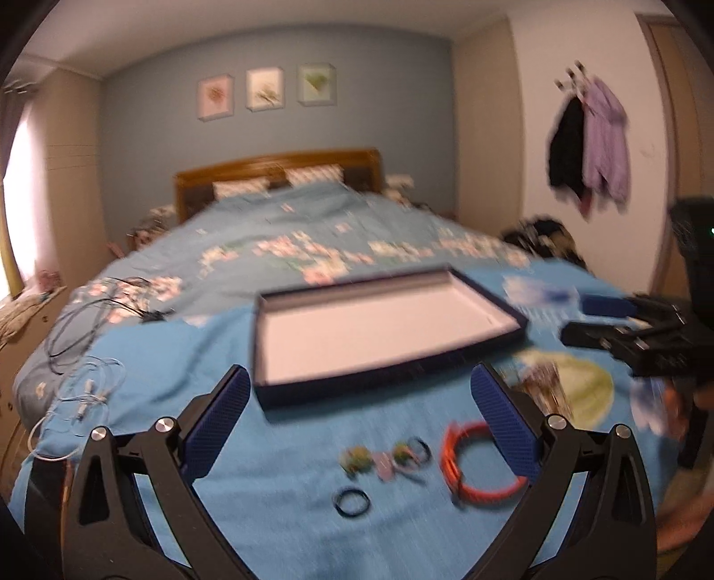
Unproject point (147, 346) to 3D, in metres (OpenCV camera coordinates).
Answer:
(-0.288, 0.079, 0.285)

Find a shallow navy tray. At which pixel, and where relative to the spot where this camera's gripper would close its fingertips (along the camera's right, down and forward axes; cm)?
[379,379], offset (1.7, 4.6, 10.5)

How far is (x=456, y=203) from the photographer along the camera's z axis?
8.645 feet

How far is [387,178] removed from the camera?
7.834ft

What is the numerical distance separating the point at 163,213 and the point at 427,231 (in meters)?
2.26

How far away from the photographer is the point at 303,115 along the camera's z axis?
1979 mm

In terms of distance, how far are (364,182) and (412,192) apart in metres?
0.52

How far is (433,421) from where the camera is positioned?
201mm

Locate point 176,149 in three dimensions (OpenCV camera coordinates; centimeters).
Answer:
(-160.4, -121.1, 178.3)

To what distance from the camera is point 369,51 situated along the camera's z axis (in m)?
1.83

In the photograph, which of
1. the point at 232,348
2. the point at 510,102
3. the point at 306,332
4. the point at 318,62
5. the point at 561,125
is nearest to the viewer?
the point at 232,348

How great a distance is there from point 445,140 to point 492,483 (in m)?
2.83

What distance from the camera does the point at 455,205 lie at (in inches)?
104.92

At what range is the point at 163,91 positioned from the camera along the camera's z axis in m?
1.49

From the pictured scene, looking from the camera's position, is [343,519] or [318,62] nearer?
[343,519]

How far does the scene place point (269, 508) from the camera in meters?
0.13

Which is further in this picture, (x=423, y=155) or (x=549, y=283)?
(x=423, y=155)

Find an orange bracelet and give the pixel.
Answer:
(472, 464)

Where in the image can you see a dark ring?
[351,502]

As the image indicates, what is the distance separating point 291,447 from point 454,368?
0.17 m
